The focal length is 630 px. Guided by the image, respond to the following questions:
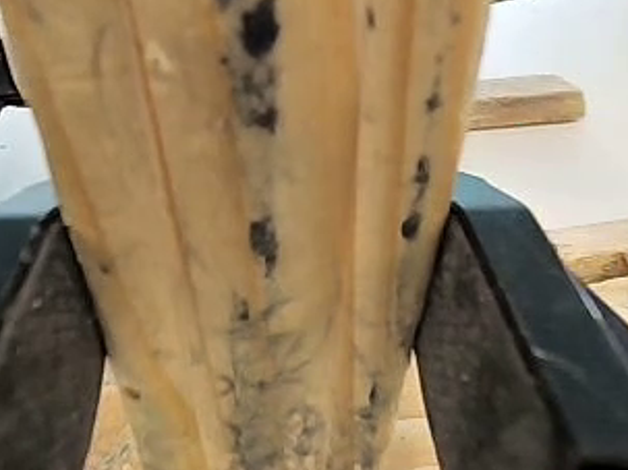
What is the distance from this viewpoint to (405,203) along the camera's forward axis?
0.07 metres

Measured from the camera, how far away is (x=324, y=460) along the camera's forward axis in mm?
93

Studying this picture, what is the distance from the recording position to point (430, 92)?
63 mm

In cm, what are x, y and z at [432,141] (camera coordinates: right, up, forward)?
(1.2, 1.0, 6.6)

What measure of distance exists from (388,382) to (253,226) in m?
0.03

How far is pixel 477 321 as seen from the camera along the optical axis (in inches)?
2.67

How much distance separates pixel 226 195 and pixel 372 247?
0.058ft

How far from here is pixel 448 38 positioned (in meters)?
0.06

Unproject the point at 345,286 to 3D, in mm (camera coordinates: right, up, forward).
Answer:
(3, -6, 74)

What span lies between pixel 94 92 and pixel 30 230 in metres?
0.02

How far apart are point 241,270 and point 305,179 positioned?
1.3cm

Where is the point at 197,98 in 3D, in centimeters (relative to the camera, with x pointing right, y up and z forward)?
(-1.1, 1.3, 5.8)

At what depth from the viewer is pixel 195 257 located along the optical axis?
0.226 ft

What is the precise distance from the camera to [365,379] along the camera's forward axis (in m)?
0.08

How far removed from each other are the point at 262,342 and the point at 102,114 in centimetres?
3.3

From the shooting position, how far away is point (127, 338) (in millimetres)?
78

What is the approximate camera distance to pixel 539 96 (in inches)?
15.29
